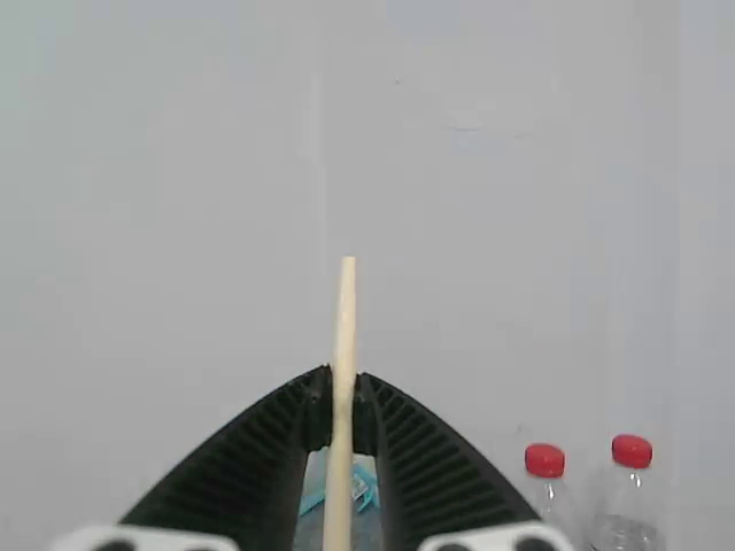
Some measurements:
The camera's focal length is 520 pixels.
what is distance of the surface at column 504, row 341 to the camera
(1) 12.7 inches (2) 7.0 inches (3) 23.1 inches (4) 3.9 inches
3
distance the surface at column 504, row 341 and the surface at column 699, row 136
(1) 16.3 inches (2) 5.6 inches (3) 11.4 inches (4) 8.0 inches
3
Could you estimate how far the surface at column 647, row 130 is from the camera?
(1) 5.9 inches (2) 11.2 inches (3) 3.1 inches (4) 21.3 inches
4
